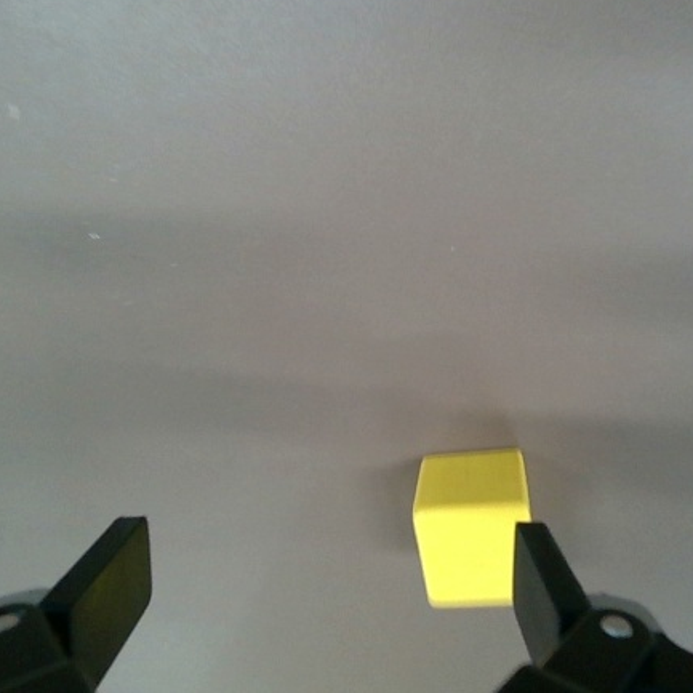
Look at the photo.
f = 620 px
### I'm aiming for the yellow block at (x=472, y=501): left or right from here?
Right.

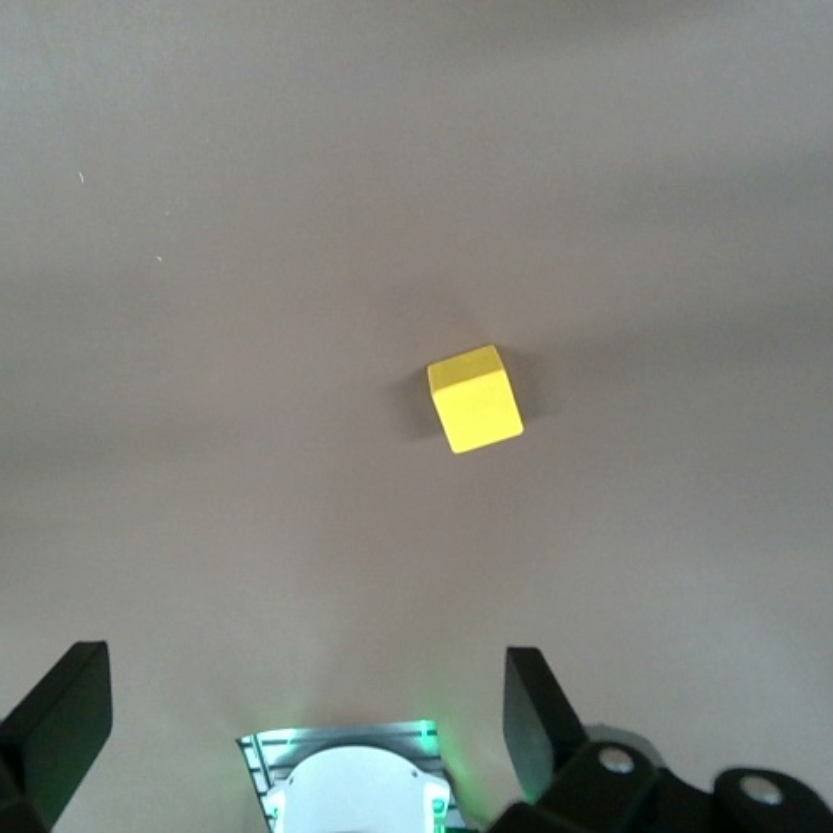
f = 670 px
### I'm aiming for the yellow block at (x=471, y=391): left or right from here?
Right.

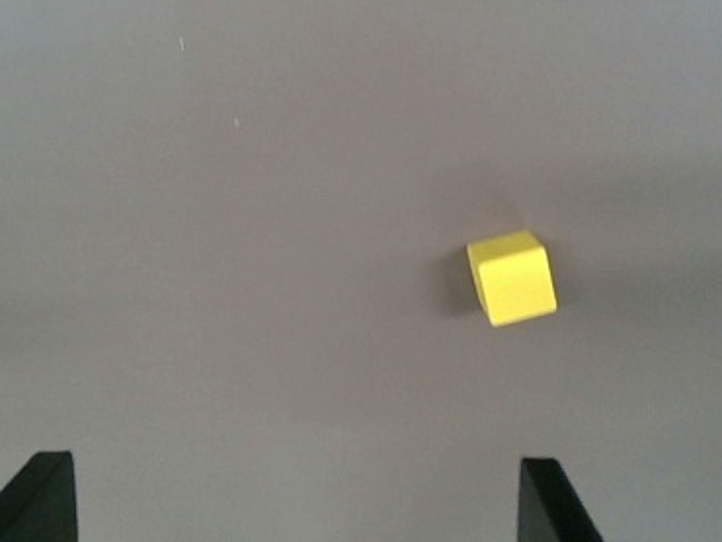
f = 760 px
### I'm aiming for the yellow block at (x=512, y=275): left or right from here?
Right.

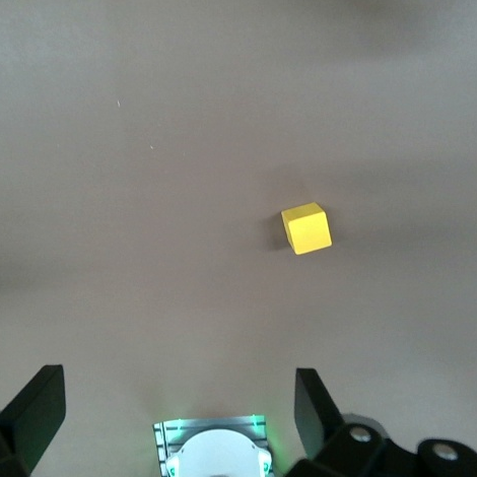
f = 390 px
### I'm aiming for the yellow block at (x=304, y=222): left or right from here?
Right.

